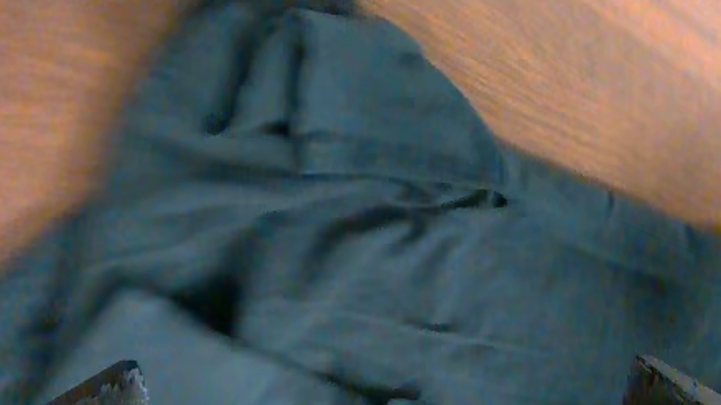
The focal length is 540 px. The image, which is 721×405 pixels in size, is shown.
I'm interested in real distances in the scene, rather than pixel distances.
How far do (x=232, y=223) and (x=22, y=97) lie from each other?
91 millimetres

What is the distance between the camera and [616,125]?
13.34 inches

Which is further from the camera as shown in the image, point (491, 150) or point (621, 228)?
point (621, 228)

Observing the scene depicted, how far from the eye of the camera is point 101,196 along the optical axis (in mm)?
215

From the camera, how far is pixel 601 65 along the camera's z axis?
0.337 meters

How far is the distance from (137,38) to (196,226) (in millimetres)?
82

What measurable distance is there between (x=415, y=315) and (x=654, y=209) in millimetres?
194

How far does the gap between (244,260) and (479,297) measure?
0.126m

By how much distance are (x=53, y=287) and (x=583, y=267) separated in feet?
0.887

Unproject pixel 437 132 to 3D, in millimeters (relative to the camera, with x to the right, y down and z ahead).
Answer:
(40, -36, 272)

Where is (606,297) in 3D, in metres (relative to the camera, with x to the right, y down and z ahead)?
(0.151, 0.058, 0.320)

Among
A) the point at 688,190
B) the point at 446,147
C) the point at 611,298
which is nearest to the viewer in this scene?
the point at 446,147

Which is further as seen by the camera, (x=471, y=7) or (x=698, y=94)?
(x=698, y=94)

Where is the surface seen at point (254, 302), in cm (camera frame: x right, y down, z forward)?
(-4.6, 4.3, 23.6)

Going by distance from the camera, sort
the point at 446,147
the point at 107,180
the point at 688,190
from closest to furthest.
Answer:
the point at 107,180
the point at 446,147
the point at 688,190

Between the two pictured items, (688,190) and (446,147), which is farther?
(688,190)

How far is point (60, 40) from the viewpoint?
0.214m

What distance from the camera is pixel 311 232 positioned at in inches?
9.75

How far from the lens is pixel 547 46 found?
0.318m

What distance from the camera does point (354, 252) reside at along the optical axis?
25.5 centimetres

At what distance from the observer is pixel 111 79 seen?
220 mm

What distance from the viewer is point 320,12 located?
0.816 feet

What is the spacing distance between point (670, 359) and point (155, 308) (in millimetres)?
318
